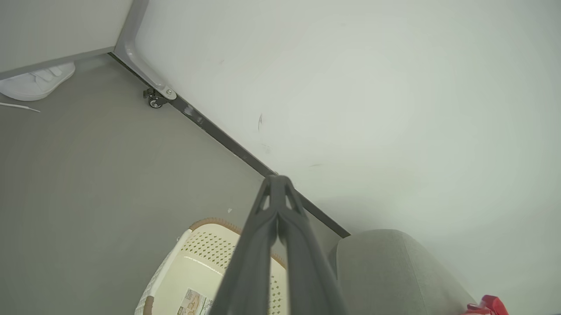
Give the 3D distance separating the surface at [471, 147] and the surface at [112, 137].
99.1 cm
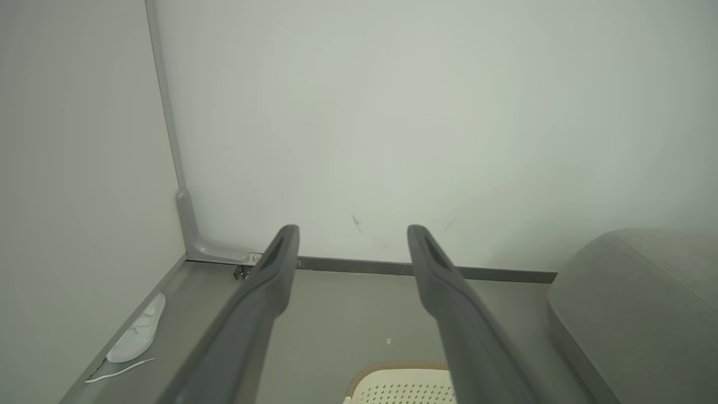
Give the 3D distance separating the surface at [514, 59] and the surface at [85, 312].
90.0 cm
